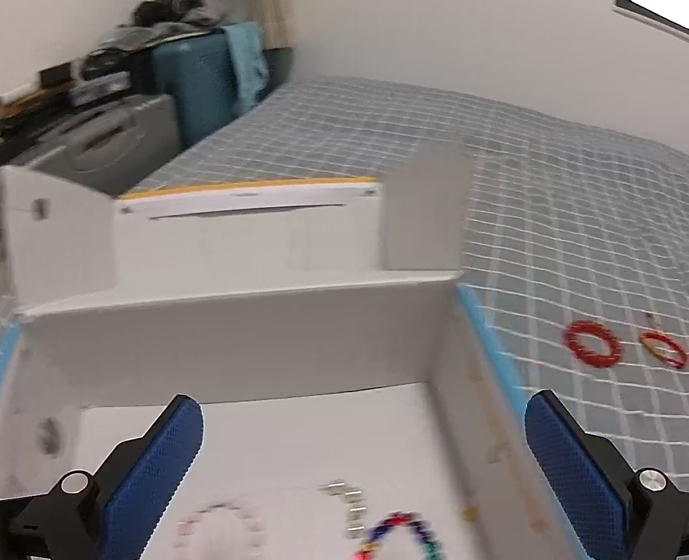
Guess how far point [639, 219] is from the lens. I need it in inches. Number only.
26.1
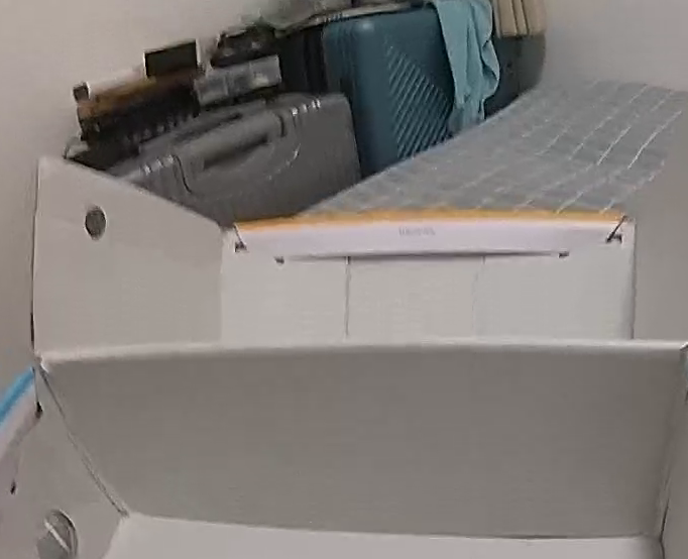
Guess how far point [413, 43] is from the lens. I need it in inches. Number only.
40.1
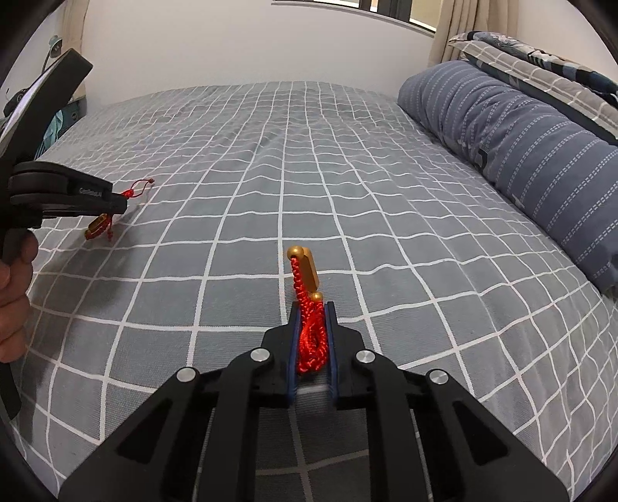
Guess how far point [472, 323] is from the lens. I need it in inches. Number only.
5.2
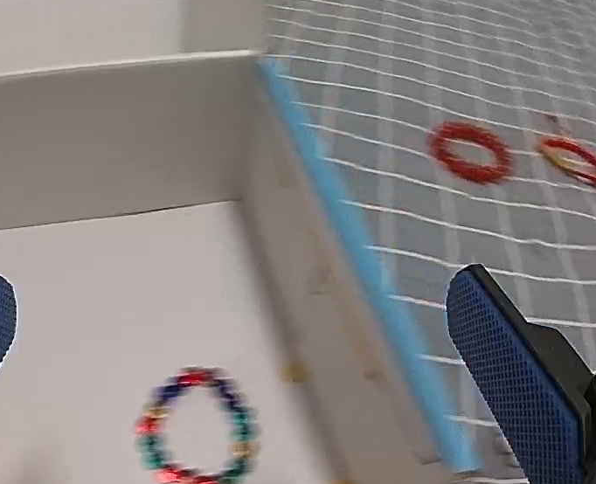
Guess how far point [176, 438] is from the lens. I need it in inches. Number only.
10.4
